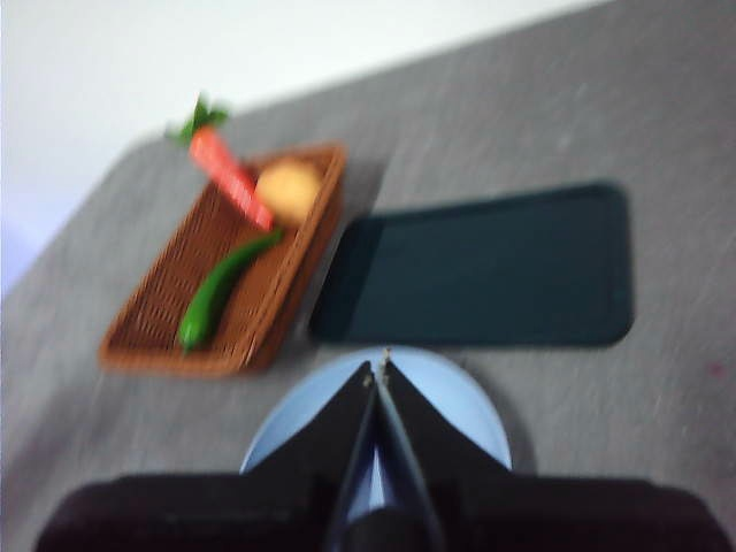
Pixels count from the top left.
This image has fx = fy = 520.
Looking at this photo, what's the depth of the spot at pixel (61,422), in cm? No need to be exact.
About 55 centimetres.

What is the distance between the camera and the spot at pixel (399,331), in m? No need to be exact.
The depth is 0.43 metres.

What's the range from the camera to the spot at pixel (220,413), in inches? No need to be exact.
18 inches, roughly.

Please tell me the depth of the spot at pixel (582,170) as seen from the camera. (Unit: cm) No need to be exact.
Roughly 46 centimetres.

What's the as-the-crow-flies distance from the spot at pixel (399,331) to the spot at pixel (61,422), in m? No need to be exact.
Straight line: 0.39 metres.

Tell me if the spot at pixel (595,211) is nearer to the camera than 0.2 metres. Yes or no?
No.

